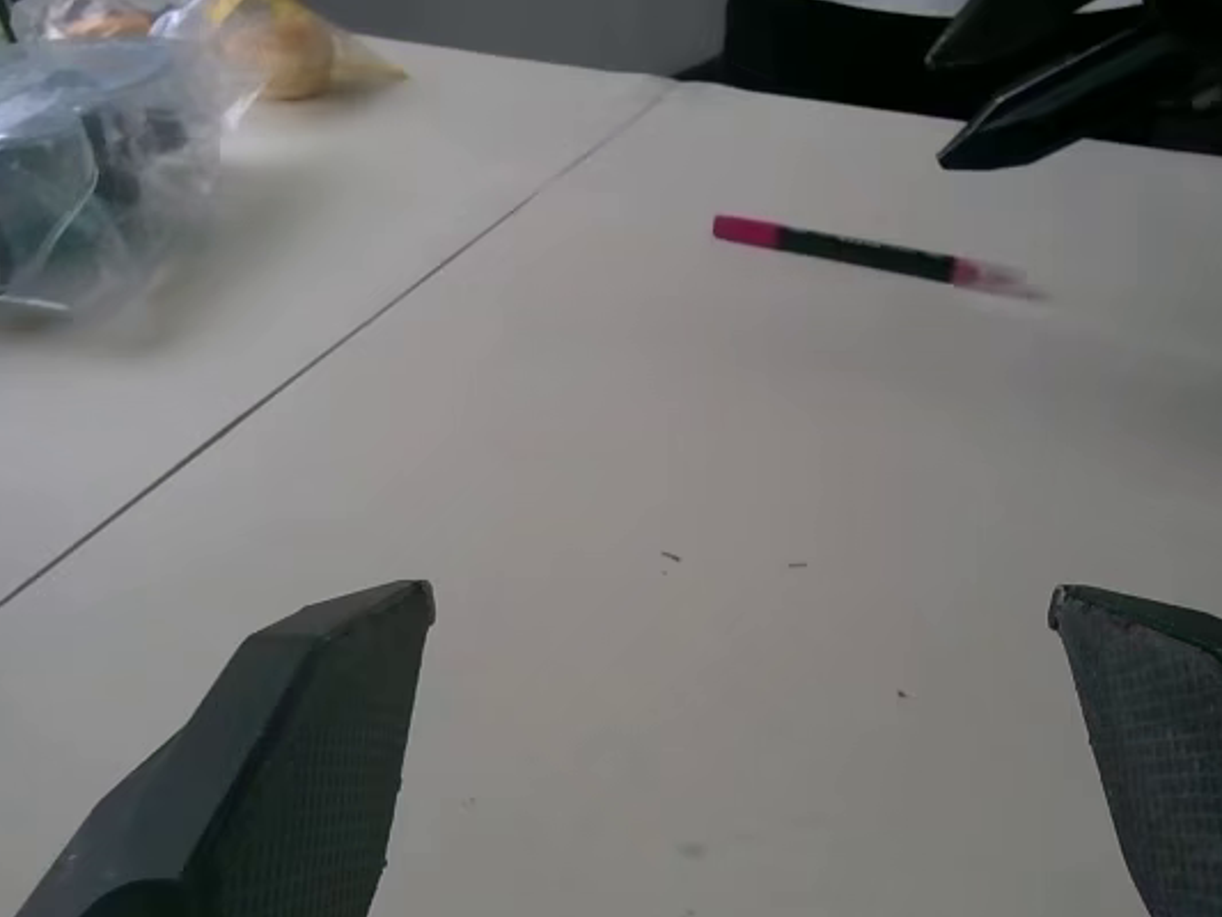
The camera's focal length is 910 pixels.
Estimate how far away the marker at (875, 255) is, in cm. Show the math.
True size ≈ 14.3 cm
Edges: (713, 223), (1030, 286)
Size in the image = √((1030 - 713)² + (286 - 223)²) = 323 px
Distance from the camera = focal length × true size / size in the image = 910 × 14.3 / 323 = 40.3 cm
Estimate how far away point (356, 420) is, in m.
0.293
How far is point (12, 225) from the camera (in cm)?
31.5
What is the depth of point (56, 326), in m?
0.331
